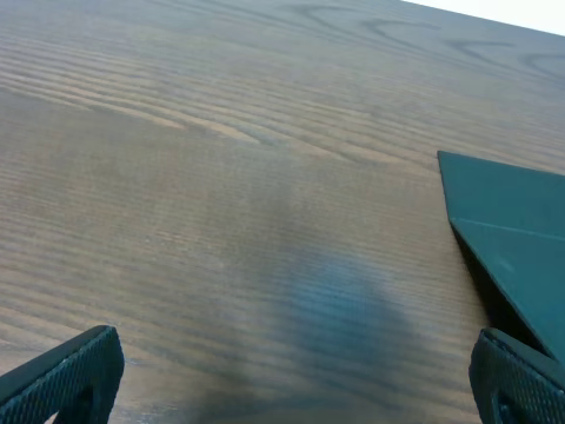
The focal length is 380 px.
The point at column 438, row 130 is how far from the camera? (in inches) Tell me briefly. 13.8 inches.
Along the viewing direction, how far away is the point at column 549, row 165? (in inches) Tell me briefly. 13.4 inches from the camera.
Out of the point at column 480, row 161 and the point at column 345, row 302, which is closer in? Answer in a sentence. The point at column 345, row 302 is closer.
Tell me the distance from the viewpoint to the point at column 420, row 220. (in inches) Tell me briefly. Around 11.0 inches.
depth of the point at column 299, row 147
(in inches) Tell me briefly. About 12.2 inches from the camera.
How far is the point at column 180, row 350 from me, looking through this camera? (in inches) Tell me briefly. About 7.9 inches.
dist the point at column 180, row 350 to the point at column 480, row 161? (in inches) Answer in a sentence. They're about 11.2 inches apart.
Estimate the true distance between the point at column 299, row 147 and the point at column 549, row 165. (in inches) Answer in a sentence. I get 9.1 inches.
